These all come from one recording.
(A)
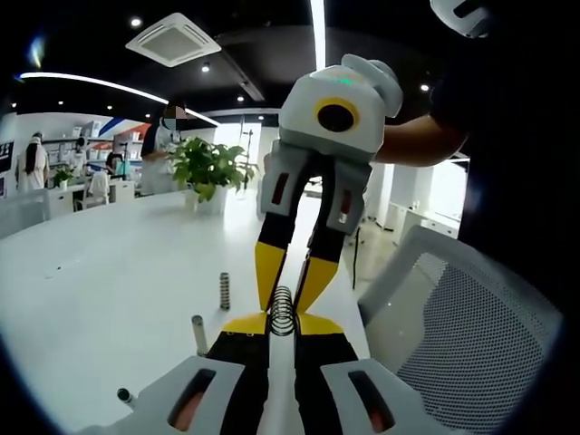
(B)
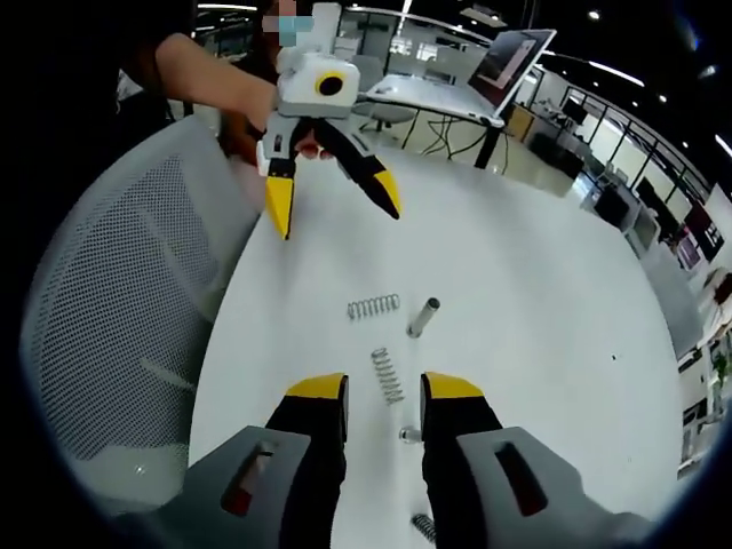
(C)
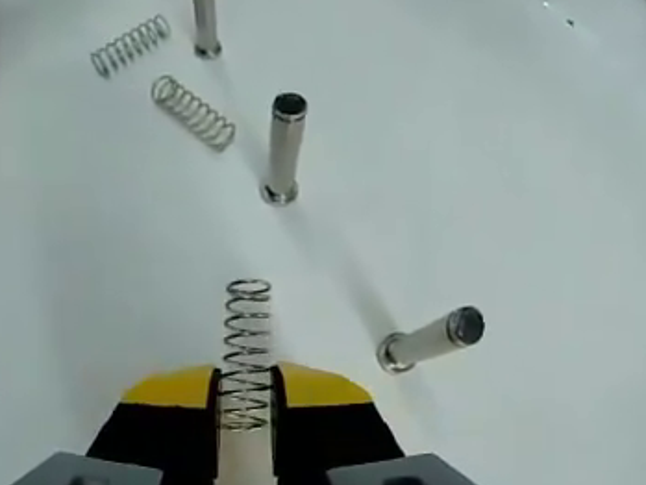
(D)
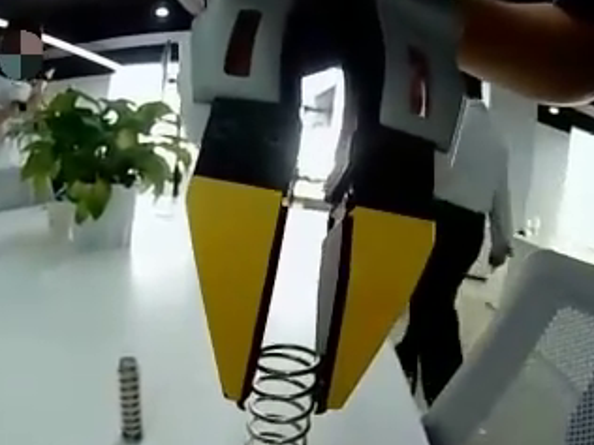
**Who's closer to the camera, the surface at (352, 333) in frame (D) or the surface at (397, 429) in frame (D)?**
The surface at (352, 333) in frame (D) and the surface at (397, 429) in frame (D) differ in depth, and the closer of them is the surface at (352, 333) in frame (D).

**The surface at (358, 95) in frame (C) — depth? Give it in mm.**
The camera sees the surface at (358, 95) in frame (C) at a depth of 211 millimetres.

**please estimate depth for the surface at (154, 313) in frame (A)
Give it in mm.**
The surface at (154, 313) in frame (A) is at a depth of 201 millimetres.

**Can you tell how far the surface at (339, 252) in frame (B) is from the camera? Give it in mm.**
The distance between the camera and the surface at (339, 252) in frame (B) comes out to 286 millimetres.

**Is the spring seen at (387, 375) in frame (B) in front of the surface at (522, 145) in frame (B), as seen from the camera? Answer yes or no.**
Yes

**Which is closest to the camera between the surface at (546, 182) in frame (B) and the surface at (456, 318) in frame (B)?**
Between the surface at (546, 182) in frame (B) and the surface at (456, 318) in frame (B), the one closer to the camera is the surface at (456, 318) in frame (B).

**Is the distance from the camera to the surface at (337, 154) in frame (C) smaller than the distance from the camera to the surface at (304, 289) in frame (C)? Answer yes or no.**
No

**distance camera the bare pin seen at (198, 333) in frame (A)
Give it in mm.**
The camera depth at the bare pin seen at (198, 333) in frame (A) is 151 millimetres.

